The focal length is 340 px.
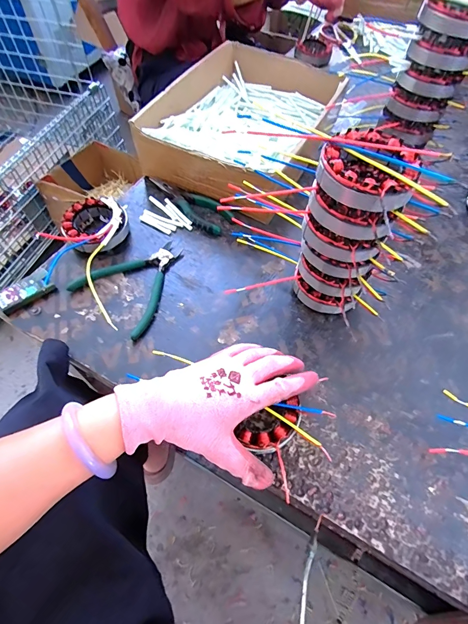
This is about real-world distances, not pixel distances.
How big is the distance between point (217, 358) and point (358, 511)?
196mm

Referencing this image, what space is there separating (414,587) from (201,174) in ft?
2.549

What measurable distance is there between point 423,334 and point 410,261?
0.118 meters

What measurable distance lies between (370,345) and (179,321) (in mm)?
237

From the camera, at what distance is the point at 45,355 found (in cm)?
36.3

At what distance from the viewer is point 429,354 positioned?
0.416m

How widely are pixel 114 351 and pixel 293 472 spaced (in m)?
0.237

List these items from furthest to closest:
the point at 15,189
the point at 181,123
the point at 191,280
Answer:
the point at 15,189 → the point at 181,123 → the point at 191,280

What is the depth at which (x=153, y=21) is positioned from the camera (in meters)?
0.804

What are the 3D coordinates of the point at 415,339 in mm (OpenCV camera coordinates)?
(226, 35, 426)

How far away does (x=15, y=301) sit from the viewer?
0.419 meters

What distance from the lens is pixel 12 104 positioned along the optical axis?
122.7 cm

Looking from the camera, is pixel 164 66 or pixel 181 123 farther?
pixel 164 66

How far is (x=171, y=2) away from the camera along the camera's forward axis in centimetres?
75.4

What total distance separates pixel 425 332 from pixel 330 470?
0.219 m

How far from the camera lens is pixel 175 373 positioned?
310 mm

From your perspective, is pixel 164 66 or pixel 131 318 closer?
pixel 131 318

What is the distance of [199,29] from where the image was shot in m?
0.804

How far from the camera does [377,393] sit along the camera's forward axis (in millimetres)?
384

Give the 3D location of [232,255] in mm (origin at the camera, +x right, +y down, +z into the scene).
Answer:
(-3, -81, 486)

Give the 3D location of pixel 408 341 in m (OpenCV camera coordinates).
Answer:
(0.217, 0.037, 0.425)

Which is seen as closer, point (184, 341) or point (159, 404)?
point (159, 404)

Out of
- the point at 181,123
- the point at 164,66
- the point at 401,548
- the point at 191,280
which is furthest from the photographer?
the point at 164,66
